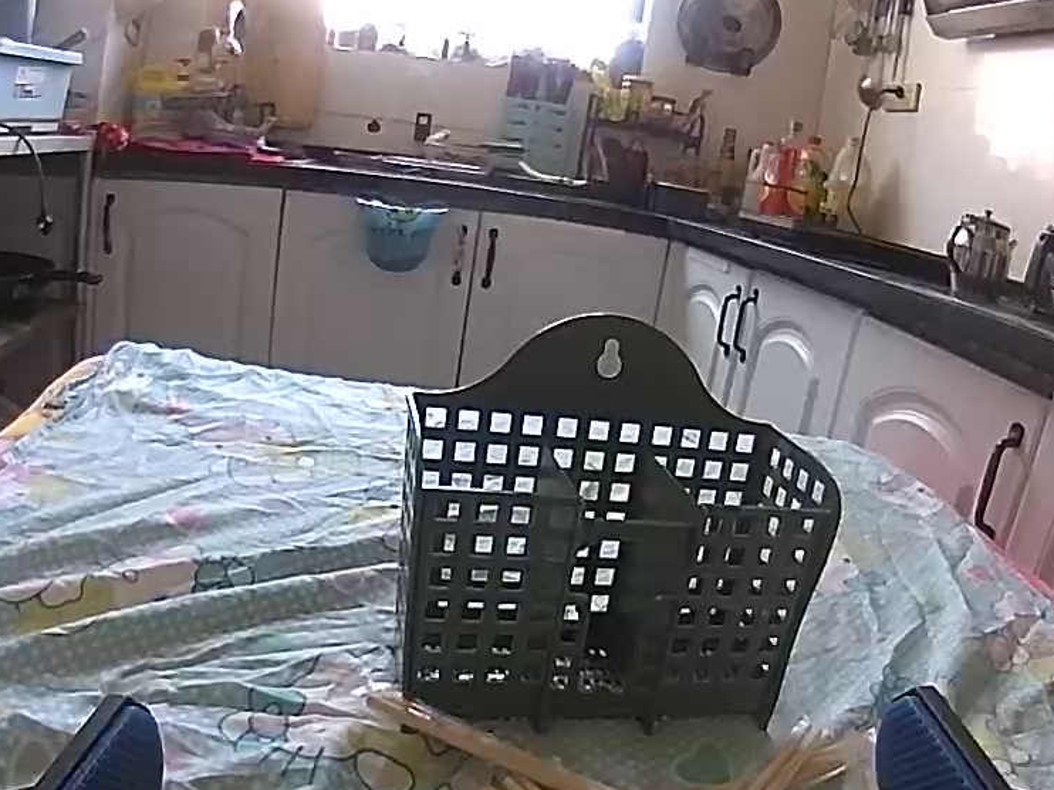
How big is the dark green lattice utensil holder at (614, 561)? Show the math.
Physical span ~ 17.2 cm
Edge pixels: (615, 717), (628, 318)
Span in the image = sqrt((628 - 615)**2 + (717 - 318)**2) = 399 px
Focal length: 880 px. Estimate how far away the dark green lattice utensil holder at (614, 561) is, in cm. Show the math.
Depth = focal length * physical span / span in the image = 880 * 17.2 / 399 = 37.9 cm
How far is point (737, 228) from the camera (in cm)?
153.1
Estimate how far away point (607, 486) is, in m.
0.393
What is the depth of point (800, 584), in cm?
35.4
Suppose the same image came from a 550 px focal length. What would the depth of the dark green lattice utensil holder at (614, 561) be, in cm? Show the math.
Depth = focal length * physical span / span in the image = 550 * 17.2 / 399 = 23.7 cm
